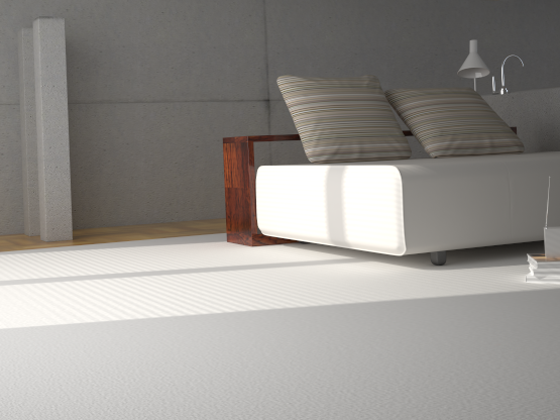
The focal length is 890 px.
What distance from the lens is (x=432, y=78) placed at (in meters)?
9.37

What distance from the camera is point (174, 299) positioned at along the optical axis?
12.7 ft

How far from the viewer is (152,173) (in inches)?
314

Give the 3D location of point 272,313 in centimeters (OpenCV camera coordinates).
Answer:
(-3, 39, 346)

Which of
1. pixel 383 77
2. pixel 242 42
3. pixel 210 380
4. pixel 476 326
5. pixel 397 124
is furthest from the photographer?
pixel 383 77

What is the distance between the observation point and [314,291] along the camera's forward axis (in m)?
3.95

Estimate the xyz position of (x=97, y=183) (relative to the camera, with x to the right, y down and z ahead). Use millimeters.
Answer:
(-1596, -233, 7740)

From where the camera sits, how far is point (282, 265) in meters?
4.86

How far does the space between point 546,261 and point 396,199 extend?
0.79m

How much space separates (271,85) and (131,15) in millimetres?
1522

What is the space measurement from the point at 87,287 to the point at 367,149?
2232 mm

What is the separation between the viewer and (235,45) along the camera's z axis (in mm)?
8300

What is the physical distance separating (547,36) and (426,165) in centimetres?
625

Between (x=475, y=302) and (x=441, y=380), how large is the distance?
1172 millimetres

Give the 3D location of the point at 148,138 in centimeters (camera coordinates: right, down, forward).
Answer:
(-118, -64, 794)

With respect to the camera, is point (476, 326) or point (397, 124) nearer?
point (476, 326)

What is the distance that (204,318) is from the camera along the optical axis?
11.2ft

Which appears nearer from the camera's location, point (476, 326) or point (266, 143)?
point (476, 326)

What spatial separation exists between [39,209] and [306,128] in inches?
91.2

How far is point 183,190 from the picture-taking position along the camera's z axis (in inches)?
320

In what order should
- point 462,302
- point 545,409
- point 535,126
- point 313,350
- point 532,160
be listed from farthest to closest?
1. point 535,126
2. point 532,160
3. point 462,302
4. point 313,350
5. point 545,409

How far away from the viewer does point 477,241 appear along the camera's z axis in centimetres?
462

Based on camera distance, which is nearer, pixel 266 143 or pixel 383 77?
pixel 266 143
